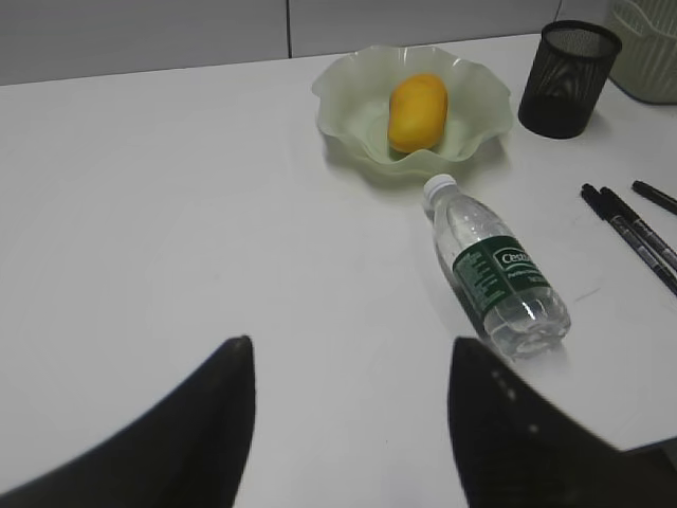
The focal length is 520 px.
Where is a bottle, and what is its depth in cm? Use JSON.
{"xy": [523, 312], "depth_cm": 36.5}
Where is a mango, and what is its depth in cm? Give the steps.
Location: (419, 100)
Edges: (390, 111), (446, 115)
Size in the image = √((446 − 390)² + (115 − 111)²) = 56 px
Actual size ≈ 5.9 cm
Distance = focal length × actual size ÷ size in the image = 520 × 5.9 ÷ 56 = 54.8 cm
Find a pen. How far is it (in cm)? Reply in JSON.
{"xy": [598, 201], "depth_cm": 50.8}
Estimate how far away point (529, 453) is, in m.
0.07
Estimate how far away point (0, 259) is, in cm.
45.4
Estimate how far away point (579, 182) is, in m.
0.54
